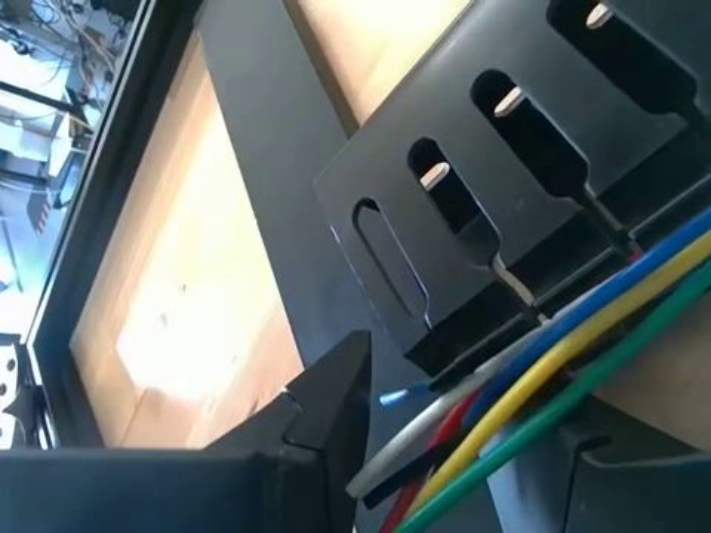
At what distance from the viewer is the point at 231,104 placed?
213 mm

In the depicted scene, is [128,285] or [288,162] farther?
[128,285]

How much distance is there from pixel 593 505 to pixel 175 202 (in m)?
0.230

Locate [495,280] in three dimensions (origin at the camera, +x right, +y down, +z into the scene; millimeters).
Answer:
(24, 2, 83)

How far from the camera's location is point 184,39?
0.836ft

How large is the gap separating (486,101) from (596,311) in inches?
1.80

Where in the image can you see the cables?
(605, 319)

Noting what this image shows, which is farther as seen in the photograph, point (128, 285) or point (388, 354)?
point (128, 285)

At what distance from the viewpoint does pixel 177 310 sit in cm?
22.6

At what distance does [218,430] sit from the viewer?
0.193m

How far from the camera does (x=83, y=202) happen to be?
0.937 ft

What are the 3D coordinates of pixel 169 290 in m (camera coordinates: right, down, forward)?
(-0.090, 0.012, 0.235)

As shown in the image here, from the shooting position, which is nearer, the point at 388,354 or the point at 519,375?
the point at 519,375

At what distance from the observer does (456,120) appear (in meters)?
0.093

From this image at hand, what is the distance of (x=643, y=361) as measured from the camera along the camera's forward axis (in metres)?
0.097

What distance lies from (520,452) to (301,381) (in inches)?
1.39

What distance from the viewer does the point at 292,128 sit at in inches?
7.08

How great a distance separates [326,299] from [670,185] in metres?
0.104
